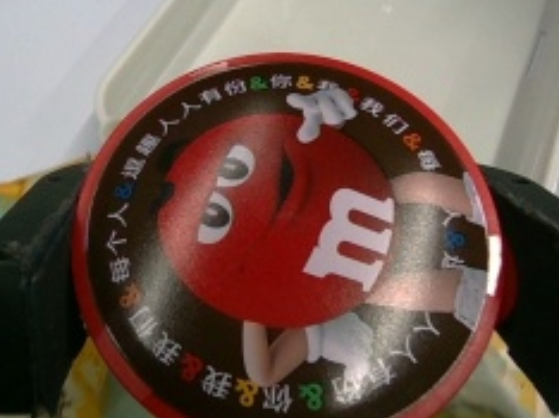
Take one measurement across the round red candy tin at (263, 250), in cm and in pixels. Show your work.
True size: about 6.1 cm
Opposite edges: (75, 250), (500, 250)
Apparent size = 500 - 75 = 425 px
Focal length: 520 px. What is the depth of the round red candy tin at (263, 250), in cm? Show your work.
Depth = focal length * true size / apparent size = 520 * 6.1 / 425 = 7.5 cm
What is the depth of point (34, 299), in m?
0.06
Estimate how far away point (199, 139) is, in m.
0.08
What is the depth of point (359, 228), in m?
0.07
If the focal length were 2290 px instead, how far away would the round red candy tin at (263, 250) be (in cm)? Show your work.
Depth = focal length * true size / apparent size = 2290 * 6.1 / 425 = 32.9 cm
